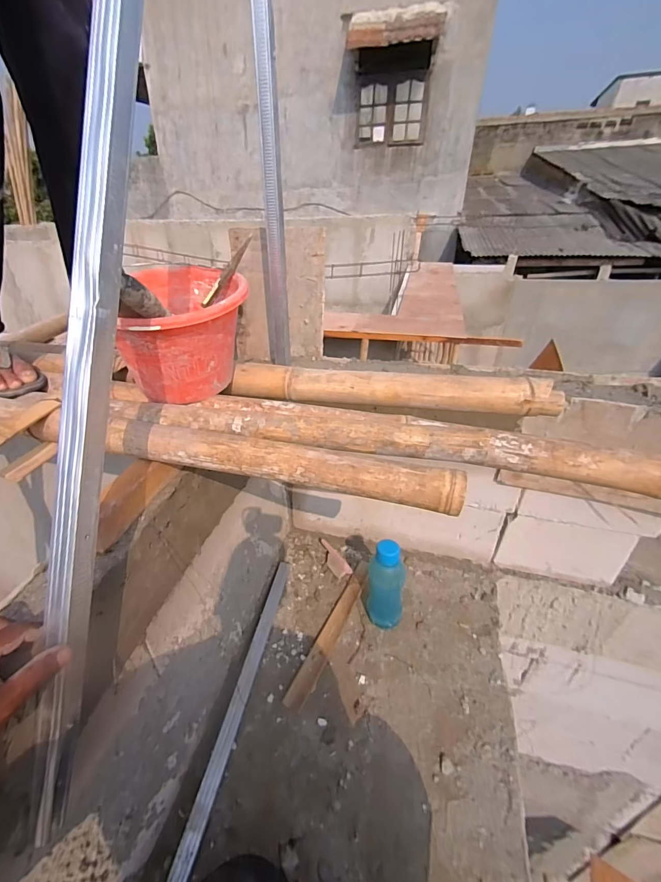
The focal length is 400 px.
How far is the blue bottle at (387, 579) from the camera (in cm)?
99.6
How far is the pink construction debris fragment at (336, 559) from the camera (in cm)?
122.0
